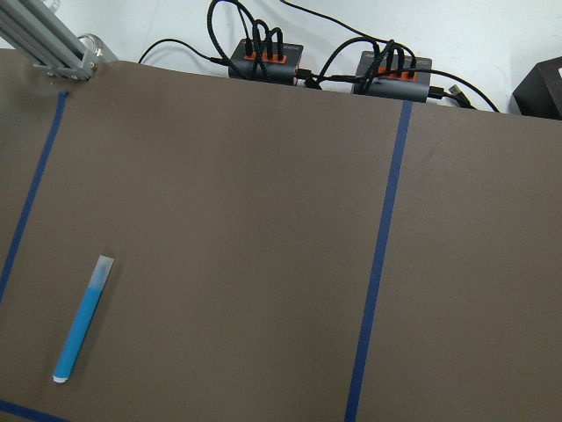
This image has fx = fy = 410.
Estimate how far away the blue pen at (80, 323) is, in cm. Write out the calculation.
Physical span ~ 13.2 cm
Endpoints: (58, 382), (106, 257)
Span in the image = sqrt((106 - 58)**2 + (382 - 257)**2) = 134 px
Distance = focal length * physical span / span in the image = 410 * 13.2 / 134 = 40.4 cm
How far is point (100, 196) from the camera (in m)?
0.461
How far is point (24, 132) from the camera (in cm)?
49.3
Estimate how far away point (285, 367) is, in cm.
39.4
